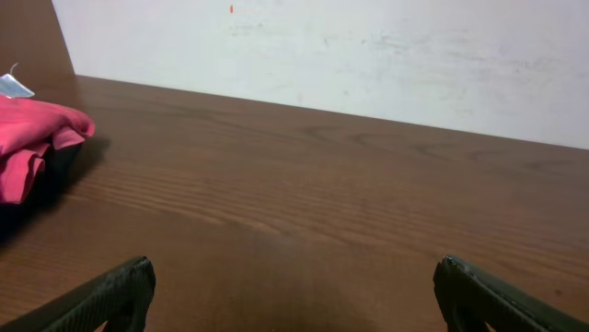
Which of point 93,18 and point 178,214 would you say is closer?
point 178,214

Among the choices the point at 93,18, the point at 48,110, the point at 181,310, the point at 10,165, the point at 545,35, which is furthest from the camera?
the point at 93,18

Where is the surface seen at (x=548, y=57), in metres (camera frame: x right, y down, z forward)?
(0.436, -0.188, 0.512)

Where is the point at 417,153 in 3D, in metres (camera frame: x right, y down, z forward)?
(0.205, -0.022, 0.508)

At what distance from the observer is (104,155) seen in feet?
1.36

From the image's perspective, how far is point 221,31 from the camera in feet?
1.82

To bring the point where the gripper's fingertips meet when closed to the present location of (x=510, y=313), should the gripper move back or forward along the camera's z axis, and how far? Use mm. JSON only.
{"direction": "back", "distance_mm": 31}

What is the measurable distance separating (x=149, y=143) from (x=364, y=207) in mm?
328

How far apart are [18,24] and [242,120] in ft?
1.38

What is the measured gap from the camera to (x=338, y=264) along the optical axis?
0.30m

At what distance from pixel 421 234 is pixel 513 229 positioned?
0.416 ft

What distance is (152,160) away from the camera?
0.41m

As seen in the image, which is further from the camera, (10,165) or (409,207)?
(409,207)

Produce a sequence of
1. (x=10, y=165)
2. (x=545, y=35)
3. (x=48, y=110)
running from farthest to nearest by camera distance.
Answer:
(x=545, y=35)
(x=48, y=110)
(x=10, y=165)

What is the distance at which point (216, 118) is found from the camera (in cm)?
53.7

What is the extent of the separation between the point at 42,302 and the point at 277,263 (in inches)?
7.71

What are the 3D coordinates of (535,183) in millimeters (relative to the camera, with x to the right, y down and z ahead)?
(377, 26, 468)

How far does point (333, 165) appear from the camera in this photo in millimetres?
450

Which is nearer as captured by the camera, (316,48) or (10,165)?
(10,165)

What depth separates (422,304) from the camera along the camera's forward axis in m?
0.27

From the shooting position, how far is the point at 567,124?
0.57m

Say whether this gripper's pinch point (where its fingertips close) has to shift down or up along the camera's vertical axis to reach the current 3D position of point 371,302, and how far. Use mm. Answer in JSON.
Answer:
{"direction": "down", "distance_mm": 89}

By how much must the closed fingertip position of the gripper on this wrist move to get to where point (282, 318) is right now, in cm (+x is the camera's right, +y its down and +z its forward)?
(-1.1, 9.4, 15.5)

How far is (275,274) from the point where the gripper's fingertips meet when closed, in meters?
0.20

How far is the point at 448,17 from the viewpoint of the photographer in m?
0.50

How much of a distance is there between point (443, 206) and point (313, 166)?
0.18 m

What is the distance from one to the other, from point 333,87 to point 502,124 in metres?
0.34
